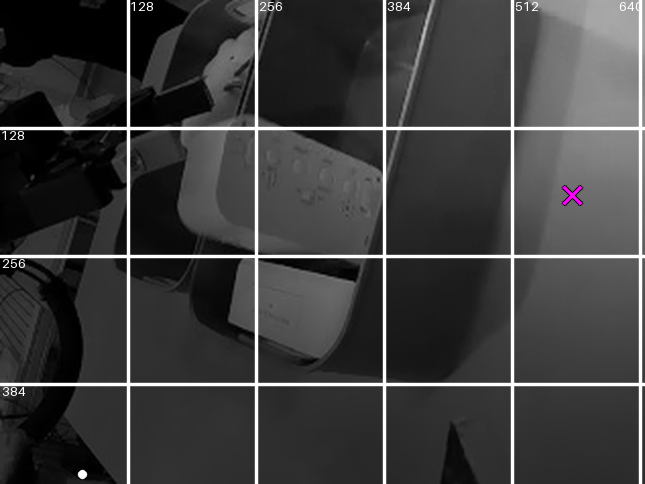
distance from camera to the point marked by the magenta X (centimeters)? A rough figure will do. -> 40 centimetres
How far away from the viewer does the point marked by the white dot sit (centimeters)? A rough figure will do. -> 264 centimetres
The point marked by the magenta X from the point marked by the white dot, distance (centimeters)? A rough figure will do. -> 264 centimetres
